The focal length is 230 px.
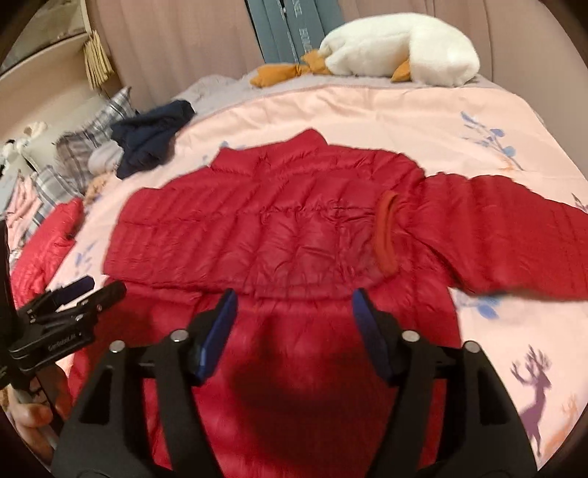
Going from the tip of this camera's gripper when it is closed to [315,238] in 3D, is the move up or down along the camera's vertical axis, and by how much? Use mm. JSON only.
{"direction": "up", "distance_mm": 33}

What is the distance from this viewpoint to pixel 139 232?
10.18 inches

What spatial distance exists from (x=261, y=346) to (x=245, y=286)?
0.050m

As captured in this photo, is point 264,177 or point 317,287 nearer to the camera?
point 317,287

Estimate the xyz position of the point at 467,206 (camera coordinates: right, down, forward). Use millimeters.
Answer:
(163, -26, 167)

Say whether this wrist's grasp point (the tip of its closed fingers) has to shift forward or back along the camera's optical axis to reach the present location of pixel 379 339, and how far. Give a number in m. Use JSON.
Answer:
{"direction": "back", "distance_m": 0.053}

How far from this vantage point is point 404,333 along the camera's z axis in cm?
7.4

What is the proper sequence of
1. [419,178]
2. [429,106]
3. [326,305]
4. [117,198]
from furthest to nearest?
[117,198] → [429,106] → [419,178] → [326,305]

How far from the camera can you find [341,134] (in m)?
0.381

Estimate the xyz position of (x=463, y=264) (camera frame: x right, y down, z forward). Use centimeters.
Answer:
(12.9, 2.4, 13.7)

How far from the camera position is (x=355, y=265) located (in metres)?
0.163

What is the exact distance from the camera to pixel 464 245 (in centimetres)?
14.5

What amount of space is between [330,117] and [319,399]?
48.4cm

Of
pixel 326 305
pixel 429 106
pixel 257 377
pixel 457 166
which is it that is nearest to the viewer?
pixel 257 377

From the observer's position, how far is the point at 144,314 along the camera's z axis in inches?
7.03

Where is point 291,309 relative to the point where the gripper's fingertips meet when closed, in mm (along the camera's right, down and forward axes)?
(-3, 17, 26)

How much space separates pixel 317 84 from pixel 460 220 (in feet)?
1.536

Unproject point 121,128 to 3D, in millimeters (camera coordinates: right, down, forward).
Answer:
(-570, -347, 518)

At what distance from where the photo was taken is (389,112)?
0.399 m

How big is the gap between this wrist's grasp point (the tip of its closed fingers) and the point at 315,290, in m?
0.034

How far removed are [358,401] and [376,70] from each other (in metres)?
0.695

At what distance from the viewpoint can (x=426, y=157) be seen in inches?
10.93

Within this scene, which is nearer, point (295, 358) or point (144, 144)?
point (295, 358)

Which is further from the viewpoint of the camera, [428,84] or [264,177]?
[428,84]

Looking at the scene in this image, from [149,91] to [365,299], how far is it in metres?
1.685

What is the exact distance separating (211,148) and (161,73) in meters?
1.114

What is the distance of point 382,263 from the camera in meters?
0.157
